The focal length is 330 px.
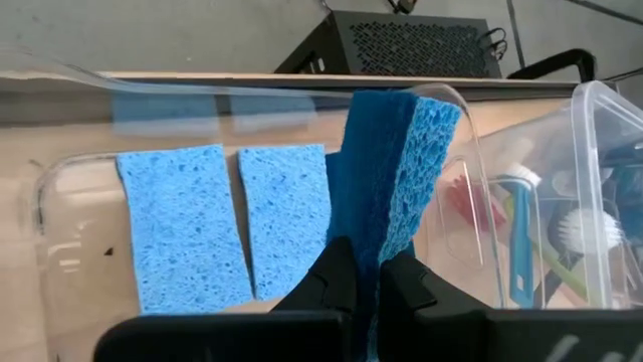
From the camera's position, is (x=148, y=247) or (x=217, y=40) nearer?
(x=148, y=247)

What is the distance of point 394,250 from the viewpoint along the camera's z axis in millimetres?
84

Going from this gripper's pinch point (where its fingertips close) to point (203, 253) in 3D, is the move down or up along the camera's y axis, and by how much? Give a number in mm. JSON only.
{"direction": "down", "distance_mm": 23}

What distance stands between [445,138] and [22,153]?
0.210 metres

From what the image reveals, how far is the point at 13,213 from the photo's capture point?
0.166m

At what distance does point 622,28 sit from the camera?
132.87 inches

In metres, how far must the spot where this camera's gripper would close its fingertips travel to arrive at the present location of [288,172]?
0.126

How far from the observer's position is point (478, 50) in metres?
0.903

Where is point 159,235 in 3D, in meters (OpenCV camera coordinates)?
(-0.095, 0.030, 0.186)

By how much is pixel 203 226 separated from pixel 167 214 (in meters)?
0.022

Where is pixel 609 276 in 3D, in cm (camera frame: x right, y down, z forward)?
(16.9, 5.4, 19.1)

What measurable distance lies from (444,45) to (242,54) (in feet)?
2.264

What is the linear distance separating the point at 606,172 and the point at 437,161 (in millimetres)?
361

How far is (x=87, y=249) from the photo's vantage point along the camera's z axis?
181 mm

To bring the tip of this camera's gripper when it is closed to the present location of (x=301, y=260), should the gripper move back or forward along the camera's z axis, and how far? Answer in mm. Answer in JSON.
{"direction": "forward", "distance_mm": 115}

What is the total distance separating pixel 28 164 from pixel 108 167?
35mm

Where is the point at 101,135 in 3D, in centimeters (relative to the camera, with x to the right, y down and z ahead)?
(-13.1, -2.9, 19.0)

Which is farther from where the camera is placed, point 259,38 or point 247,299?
point 259,38

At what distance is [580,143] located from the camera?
8.03 inches

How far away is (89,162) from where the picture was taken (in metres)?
0.186

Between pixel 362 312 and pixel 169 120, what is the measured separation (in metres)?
0.185

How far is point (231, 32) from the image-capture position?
114.1 centimetres

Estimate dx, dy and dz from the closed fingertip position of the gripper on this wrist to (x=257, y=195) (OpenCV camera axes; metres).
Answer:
(-0.054, -0.011, 0.108)

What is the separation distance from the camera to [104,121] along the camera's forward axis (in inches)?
7.51

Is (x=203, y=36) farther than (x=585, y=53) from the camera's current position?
Yes

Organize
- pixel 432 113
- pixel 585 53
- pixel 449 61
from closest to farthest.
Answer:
pixel 432 113 → pixel 585 53 → pixel 449 61

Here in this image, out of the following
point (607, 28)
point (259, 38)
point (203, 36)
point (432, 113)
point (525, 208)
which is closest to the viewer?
point (432, 113)
